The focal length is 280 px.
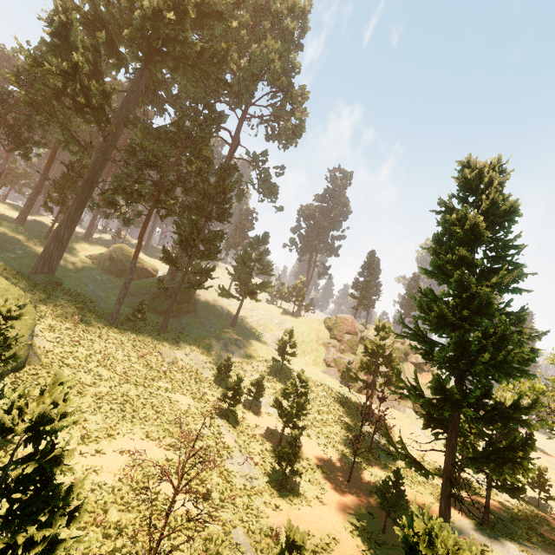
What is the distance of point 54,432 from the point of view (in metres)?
4.57

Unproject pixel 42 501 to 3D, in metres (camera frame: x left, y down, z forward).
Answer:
(3.83, 3.66, 4.53)

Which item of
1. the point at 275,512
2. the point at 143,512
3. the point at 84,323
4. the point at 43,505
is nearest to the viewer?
the point at 43,505

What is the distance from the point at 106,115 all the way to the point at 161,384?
27.0 m

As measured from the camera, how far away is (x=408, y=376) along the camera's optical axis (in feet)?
175

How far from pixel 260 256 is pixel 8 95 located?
36385 mm

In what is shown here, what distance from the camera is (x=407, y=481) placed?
73.7 feet

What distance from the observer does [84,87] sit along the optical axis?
26.8 m

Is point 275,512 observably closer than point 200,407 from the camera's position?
Yes

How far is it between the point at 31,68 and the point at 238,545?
39.5 metres

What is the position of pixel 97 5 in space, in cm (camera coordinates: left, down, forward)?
(1904, -2876, 2936)

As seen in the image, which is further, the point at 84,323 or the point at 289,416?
the point at 84,323

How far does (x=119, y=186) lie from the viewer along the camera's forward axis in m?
29.3

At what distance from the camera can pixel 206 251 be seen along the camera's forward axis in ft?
123

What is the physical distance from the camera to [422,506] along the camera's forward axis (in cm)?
1975

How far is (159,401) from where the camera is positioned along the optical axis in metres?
19.9

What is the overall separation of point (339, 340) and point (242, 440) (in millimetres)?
29954

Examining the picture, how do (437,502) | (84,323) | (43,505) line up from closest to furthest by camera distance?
1. (43,505)
2. (437,502)
3. (84,323)

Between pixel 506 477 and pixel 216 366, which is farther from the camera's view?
pixel 216 366

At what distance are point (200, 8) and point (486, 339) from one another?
47742 mm

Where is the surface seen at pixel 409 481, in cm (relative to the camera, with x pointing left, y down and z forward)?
(-1075, 1660, 2256)

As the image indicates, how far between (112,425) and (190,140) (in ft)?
114

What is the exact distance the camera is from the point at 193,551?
33.3 feet
